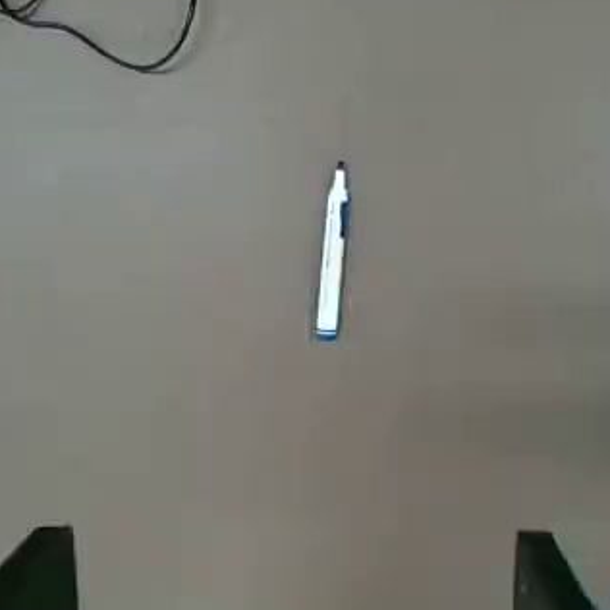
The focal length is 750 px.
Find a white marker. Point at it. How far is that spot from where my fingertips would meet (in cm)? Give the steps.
Where the fingertips would meet: pixel (299, 541), depth: about 15.6 cm
White marker: pixel (338, 199), depth: about 57.5 cm
Forward = object depth - fingertip depth = 57.5 - 15.6 = 41.9 cm
Right of the fingertips: about 0.8 cm
Down from the fingertips: about -12.6 cm
Straight-line distance = sqrt(forward^2 + right^2 + down^2) = sqrt(41.9^2 + 0.8^2 + (-12.6)^2) = 43.8 cm
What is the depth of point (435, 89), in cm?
57.0
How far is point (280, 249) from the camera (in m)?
0.586
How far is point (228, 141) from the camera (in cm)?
57.9
